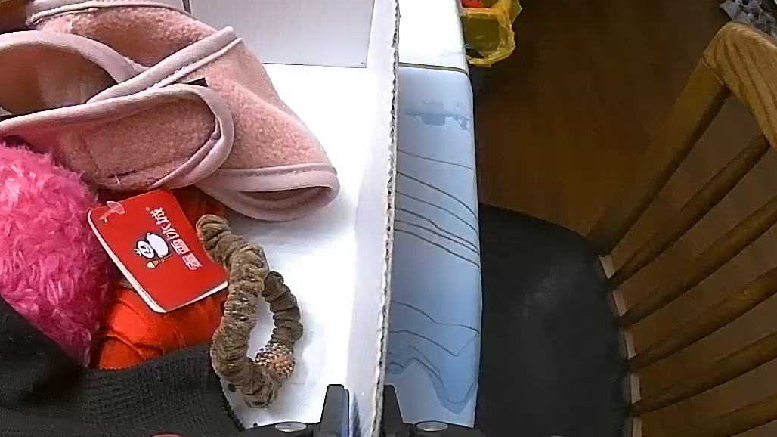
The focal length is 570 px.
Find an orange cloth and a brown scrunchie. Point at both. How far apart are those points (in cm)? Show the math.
Orange cloth: pixel (134, 334), depth ~ 18.0 cm
Brown scrunchie: pixel (260, 379), depth ~ 19.3 cm
Gap across the image ~ 4.4 cm
Depth gap = 19.3 - 18.0 = 1.3 cm
Distance = sqrt(gap across the image**2 + depth gap**2) = sqrt(4.4**2 + 1.3**2) = 4.6 cm
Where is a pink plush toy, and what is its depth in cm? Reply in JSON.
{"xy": [4, 215], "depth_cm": 15.3}
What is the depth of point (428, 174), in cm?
27.6
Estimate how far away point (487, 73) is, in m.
1.356
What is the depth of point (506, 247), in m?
0.642
